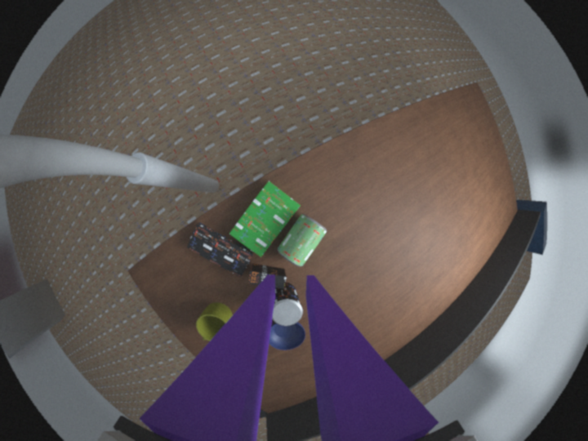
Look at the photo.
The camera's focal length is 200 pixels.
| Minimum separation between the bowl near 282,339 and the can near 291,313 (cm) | 3.2 |
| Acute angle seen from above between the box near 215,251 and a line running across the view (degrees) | 29 |
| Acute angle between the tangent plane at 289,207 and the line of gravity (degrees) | 90 |
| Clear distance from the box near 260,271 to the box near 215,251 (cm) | 1.0 |
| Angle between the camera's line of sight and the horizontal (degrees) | 81 |
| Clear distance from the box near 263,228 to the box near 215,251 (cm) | 0.8 |
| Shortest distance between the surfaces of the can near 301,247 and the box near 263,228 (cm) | 1.5 |
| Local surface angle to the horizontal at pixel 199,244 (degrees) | 0 |
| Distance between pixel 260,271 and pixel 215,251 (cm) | 12.8 |
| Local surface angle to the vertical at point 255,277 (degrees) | 89 |
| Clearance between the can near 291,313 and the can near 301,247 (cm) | 6.5 |
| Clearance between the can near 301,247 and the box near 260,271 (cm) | 3.7 |
